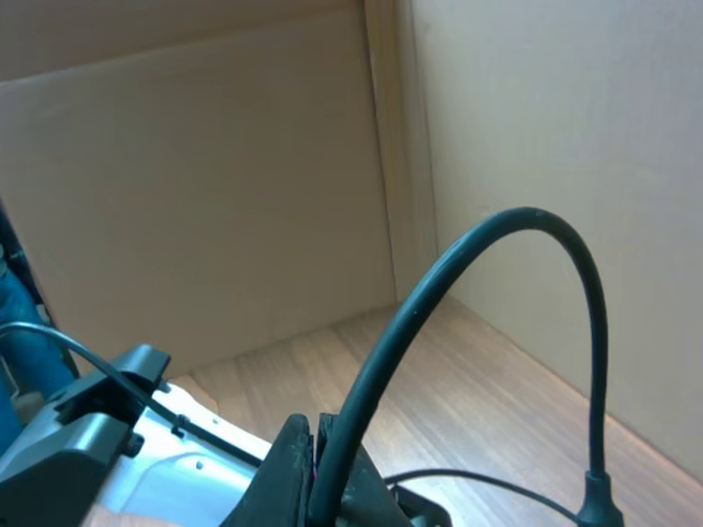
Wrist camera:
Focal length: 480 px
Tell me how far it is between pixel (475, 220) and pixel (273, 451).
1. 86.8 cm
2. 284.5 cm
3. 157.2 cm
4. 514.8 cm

1.

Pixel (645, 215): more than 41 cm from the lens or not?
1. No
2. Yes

2.

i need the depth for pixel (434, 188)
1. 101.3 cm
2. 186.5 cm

1.

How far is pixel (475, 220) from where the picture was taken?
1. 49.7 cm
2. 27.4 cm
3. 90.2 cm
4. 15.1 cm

3.

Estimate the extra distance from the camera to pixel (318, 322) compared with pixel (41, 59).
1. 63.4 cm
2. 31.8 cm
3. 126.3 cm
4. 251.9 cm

2.

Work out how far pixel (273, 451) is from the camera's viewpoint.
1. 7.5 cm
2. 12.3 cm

1.

